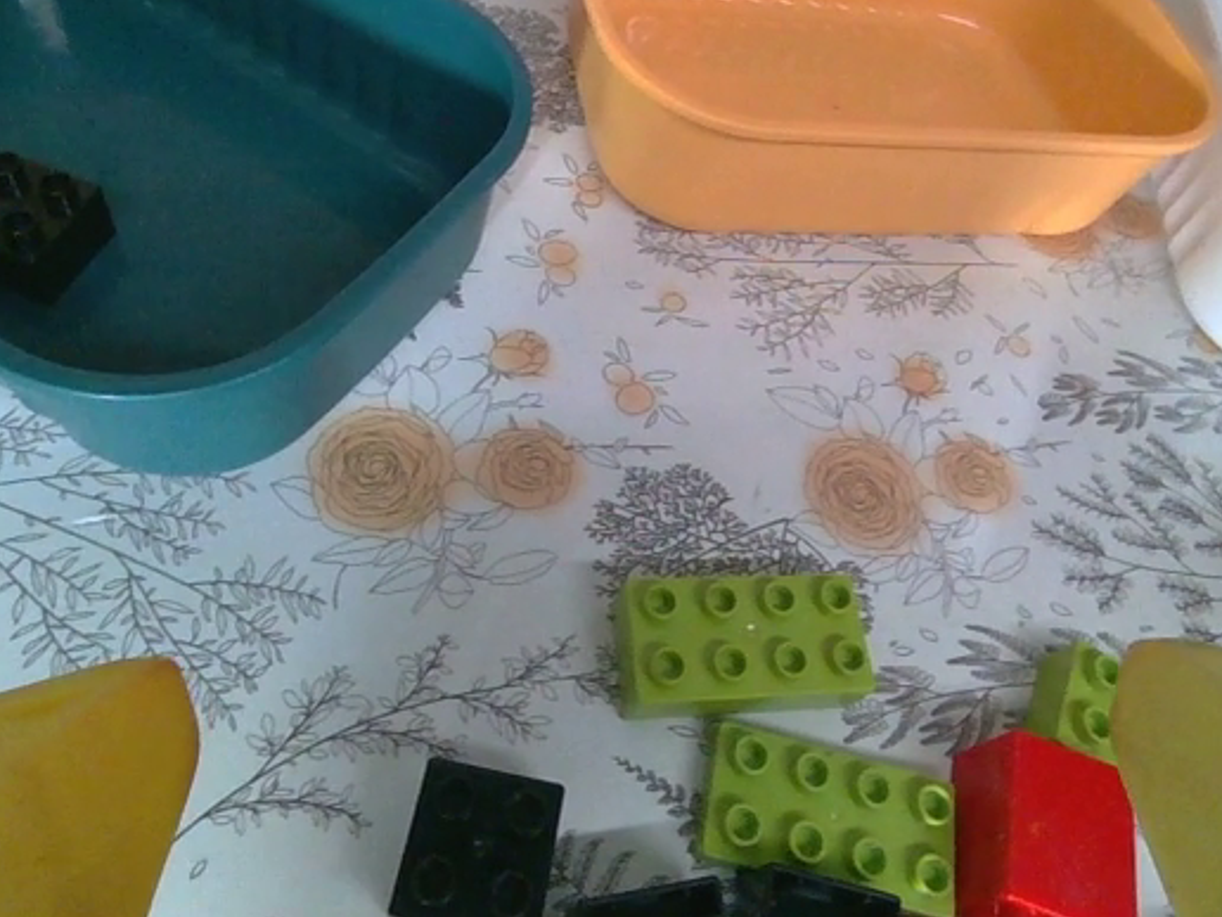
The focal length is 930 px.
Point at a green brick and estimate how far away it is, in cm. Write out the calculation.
Position in the image: (849, 818)
Edge pixels: (708, 786), (953, 851)
Apparent size = sqrt((953 - 708)^2 + (851 - 786)^2) = 253 px
True size ≈ 6.3 cm
Depth = focal length * true size / apparent size = 930 * 6.3 / 253 = 23.2 cm
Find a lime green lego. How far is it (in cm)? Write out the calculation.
Position in the image: (780, 640)
Edge pixels: (619, 648), (865, 638)
Apparent size = sqrt((865 - 619)^2 + (648 - 638)^2) = 246 px
True size ≈ 6.5 cm
Depth = focal length * true size / apparent size = 930 * 6.5 / 246 = 24.6 cm
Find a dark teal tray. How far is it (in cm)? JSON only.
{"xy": [297, 122], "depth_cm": 31.9}
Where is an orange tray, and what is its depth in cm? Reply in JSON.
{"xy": [822, 43], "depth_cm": 41.2}
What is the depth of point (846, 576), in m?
0.250
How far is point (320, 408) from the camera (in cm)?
24.7
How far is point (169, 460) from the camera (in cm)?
22.8
